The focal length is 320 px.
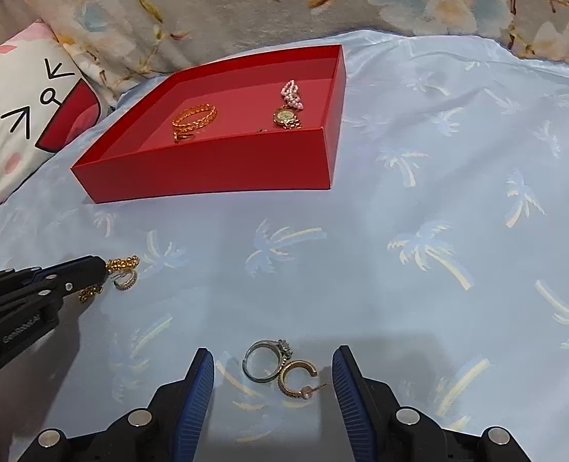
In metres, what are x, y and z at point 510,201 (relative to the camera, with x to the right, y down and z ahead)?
(0.158, -0.027, 0.182)

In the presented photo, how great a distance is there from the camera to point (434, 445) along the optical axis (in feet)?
0.19

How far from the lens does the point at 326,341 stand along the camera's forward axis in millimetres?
142

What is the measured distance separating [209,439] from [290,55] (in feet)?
1.35

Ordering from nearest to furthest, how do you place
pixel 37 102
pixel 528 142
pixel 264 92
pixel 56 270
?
pixel 56 270 < pixel 528 142 < pixel 264 92 < pixel 37 102

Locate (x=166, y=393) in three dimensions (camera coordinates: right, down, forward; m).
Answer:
(-0.037, 0.049, 0.084)

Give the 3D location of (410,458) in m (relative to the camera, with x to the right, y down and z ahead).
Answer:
(0.030, 0.051, 0.056)

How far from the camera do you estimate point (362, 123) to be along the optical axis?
0.945 feet

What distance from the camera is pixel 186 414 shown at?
76mm

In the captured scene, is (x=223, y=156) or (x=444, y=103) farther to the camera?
(x=444, y=103)

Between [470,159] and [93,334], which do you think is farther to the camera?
[470,159]

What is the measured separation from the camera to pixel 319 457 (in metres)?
0.10

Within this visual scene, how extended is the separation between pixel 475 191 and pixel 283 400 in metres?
0.18

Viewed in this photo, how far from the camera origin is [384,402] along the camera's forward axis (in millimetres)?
81

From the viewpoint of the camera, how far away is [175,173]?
0.24 metres

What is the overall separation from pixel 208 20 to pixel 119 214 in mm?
402

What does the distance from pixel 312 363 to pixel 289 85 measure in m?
0.33

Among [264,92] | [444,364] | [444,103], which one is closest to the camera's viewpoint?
[444,364]

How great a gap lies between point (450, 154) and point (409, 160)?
37 mm

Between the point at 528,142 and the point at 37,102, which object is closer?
the point at 528,142

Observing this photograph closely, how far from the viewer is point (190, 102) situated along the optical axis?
0.43 m

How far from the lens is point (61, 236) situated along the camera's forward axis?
10.34 inches

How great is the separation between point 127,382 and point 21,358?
0.12 meters
